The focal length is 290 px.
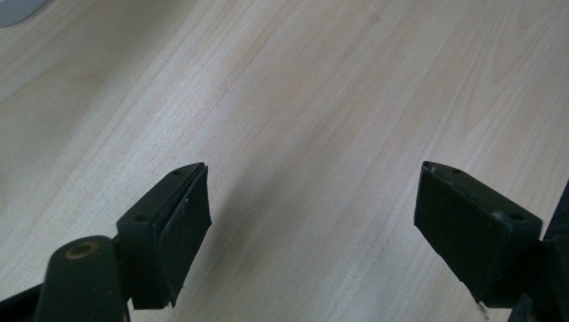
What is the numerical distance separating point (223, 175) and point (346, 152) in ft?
0.21

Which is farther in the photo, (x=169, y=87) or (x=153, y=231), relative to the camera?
(x=169, y=87)

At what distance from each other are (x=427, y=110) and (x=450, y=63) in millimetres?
34

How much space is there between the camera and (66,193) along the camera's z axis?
0.13 meters

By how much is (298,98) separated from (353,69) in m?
0.04

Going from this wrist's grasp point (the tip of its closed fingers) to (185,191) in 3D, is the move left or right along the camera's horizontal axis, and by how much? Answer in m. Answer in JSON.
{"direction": "left", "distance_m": 0.037}

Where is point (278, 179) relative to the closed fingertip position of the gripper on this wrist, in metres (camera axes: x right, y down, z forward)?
(-0.013, 0.001, 0.031)

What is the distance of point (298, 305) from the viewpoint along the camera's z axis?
5.46 inches

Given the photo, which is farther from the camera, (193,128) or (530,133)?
(530,133)

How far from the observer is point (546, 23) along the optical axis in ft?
0.62

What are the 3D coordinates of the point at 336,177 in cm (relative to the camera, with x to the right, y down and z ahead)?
(2.6, 0.8, 15.0)

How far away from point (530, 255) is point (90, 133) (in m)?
0.16

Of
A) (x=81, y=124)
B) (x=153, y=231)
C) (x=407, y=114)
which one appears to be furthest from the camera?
(x=407, y=114)

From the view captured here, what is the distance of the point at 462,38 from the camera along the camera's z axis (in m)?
0.17

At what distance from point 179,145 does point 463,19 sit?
0.598 feet

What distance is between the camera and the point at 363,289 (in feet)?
0.47

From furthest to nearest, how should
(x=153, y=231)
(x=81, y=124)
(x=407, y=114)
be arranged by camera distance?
(x=407, y=114), (x=81, y=124), (x=153, y=231)

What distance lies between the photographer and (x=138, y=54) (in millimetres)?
141

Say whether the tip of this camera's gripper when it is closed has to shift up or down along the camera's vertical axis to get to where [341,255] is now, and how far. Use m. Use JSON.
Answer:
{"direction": "down", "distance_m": 0.040}

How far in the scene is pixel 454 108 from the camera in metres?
0.17

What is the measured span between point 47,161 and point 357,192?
0.14 m

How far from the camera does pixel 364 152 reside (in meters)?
0.15

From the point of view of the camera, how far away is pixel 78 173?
12.9 cm

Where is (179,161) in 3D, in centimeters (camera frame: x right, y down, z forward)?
(-5.0, 0.0, 13.8)

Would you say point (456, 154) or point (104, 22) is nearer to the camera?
point (104, 22)

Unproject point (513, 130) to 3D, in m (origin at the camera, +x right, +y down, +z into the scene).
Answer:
(0.136, -0.018, 0.172)

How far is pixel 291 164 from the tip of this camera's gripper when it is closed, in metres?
0.03
